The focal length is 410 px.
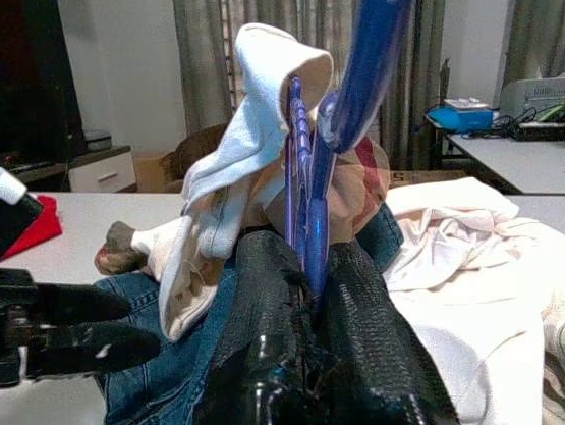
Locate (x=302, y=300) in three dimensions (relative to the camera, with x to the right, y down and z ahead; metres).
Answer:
(0.004, 0.015, 0.071)

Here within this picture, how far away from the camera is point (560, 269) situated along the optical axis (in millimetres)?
329

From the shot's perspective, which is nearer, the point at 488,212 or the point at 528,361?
the point at 528,361

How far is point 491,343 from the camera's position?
247 mm

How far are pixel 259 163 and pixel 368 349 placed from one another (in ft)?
0.595

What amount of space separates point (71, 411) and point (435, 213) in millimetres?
320

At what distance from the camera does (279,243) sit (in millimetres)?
88

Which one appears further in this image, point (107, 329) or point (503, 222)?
point (503, 222)

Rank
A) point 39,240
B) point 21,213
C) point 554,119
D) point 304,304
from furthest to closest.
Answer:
point 554,119 > point 39,240 > point 21,213 > point 304,304

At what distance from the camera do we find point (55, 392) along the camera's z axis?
0.301 metres

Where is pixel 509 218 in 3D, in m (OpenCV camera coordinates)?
(0.197, 0.006, 0.360)

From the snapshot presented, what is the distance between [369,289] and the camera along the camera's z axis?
0.239ft

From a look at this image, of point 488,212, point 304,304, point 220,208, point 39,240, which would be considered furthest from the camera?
point 39,240

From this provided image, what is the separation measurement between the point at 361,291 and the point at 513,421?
206mm

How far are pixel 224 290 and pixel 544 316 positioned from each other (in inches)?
8.50

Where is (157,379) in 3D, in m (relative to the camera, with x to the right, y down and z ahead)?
(-0.087, 0.117, 0.283)

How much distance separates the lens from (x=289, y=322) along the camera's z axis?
6.4 cm

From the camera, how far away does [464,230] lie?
35.0 centimetres

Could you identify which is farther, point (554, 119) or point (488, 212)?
point (554, 119)

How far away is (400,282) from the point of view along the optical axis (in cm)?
32.0

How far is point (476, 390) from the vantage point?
0.233 m

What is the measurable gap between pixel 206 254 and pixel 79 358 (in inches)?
3.99

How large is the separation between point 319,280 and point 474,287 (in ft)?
0.914
